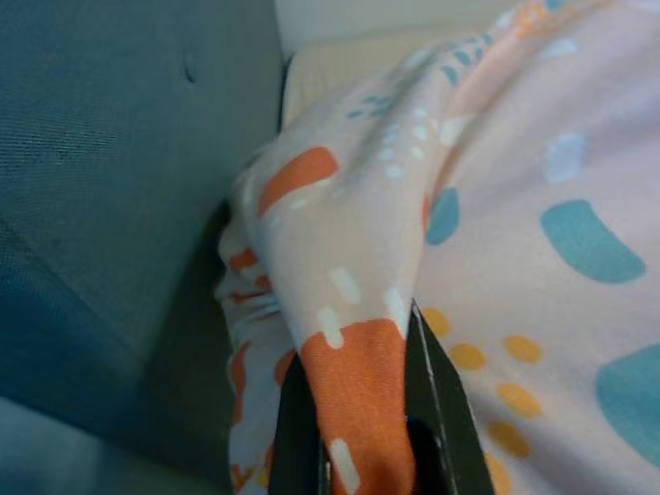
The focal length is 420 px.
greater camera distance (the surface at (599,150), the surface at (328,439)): The surface at (599,150)
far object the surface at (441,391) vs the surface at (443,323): The surface at (443,323)
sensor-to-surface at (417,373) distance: 7 cm
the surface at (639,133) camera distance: 12 cm
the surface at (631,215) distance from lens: 11 cm
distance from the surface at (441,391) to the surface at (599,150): 10 cm
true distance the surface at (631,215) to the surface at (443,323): 6 cm
